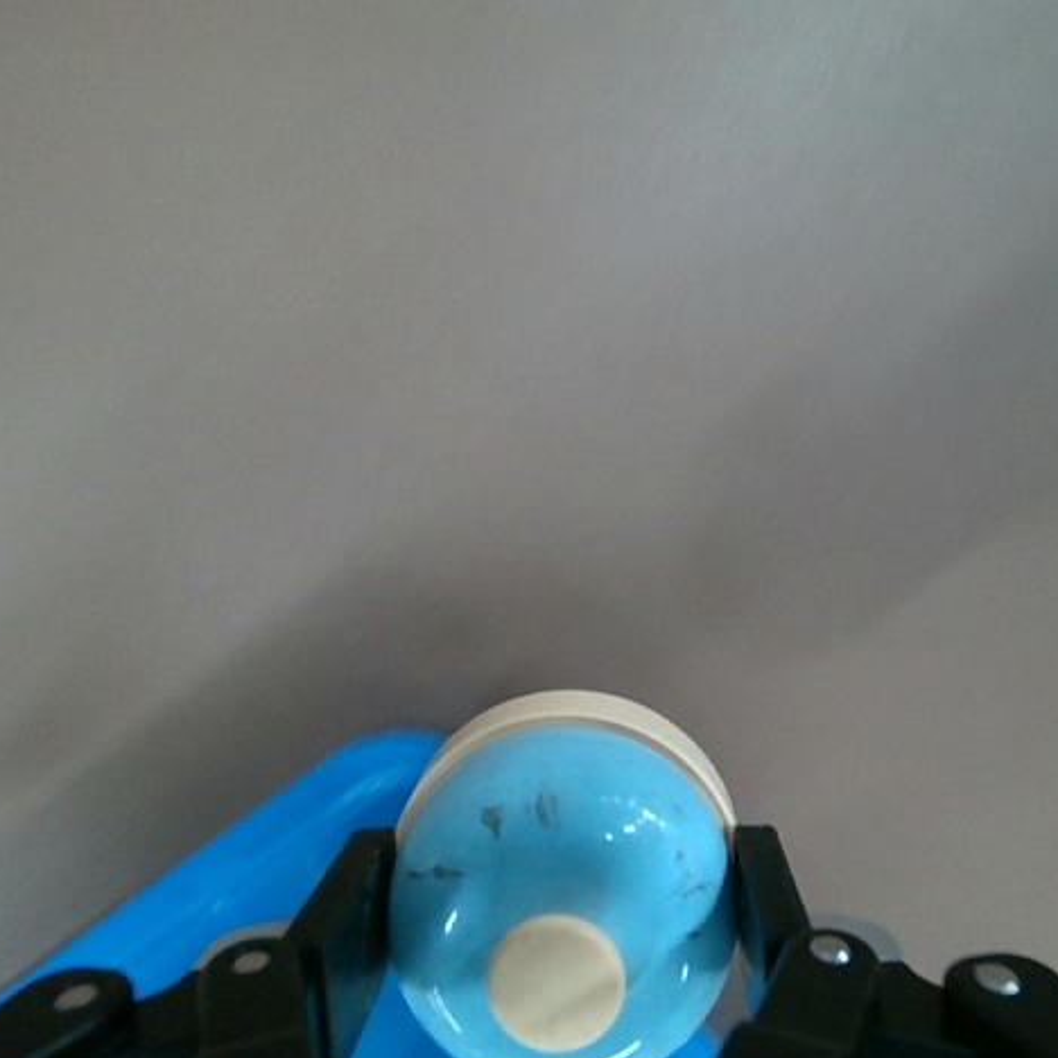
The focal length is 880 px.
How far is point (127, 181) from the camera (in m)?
0.26
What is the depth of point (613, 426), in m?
0.28
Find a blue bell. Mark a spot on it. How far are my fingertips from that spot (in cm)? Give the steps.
Where the fingertips would meet: pixel (562, 864), depth ≈ 16.4 cm
Blue bell: pixel (564, 887), depth ≈ 12.3 cm
Ahead = object depth − fingertip depth = 12.3 − 16.4 = -4.1 cm
Right of the fingertips ≈ 0.3 cm
Down from the fingertips ≈ -1.2 cm
Total distance = √(ahead² + right² + down²) = √((-4.1)² + 0.3² + (-1.2)²) = 4.3 cm
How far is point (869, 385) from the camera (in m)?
0.28
